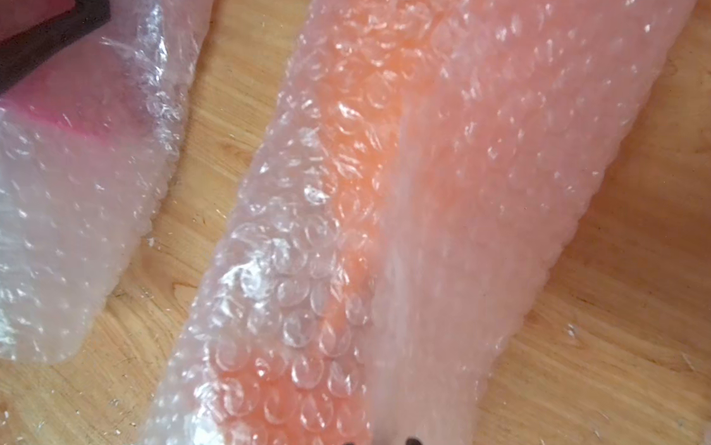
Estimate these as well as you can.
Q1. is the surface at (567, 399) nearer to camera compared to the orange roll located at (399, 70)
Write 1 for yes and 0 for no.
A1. 0

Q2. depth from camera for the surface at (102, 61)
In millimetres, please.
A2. Depth: 202 millimetres.

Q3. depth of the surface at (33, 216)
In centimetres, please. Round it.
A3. 20 centimetres from the camera.

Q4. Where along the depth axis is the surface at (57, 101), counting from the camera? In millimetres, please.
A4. 196 millimetres from the camera.

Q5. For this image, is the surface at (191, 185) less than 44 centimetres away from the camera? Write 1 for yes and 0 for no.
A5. 1

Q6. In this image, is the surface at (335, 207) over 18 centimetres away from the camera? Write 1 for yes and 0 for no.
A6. 0

